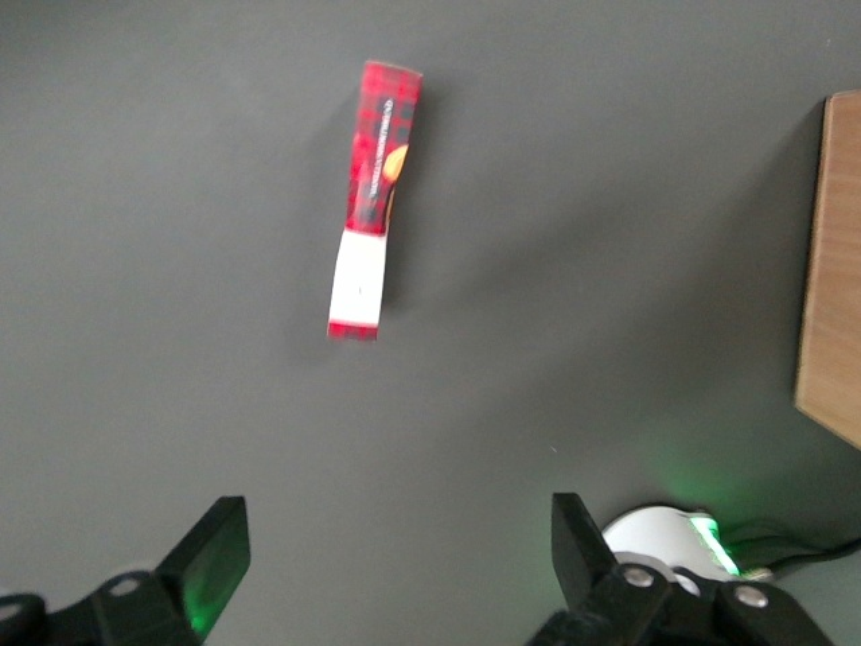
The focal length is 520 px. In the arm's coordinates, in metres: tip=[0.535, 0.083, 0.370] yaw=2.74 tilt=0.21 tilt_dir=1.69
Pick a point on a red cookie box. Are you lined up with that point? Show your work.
Red cookie box: at (373, 202)
Spot straight below the gripper: (380, 277)
Gap right in the picture ≈ -0.003 m
Gap up in the picture ≈ 0.061 m
Picture right, in the arm's axes = (cos(yaw), sin(yaw)) = (cos(2.74), sin(2.74)) = (-0.920, 0.391)
Picture up, in the arm's axes = (-sin(yaw), cos(yaw)) = (-0.391, -0.920)
Move = gap right × picture right + gap up × picture up = -0.003 × (-0.920, 0.391) + 0.061 × (-0.391, -0.920) = (-0.021, -0.057) m
New position = tip + move = (0.535, 0.083) + (-0.021, -0.057) = (0.514, 0.026) m
Distance to move = √((-0.021)² + (-0.057)²) = 0.061 m
Lined up (within 0.02 m)? 0.061 ≥ 0.02, so no
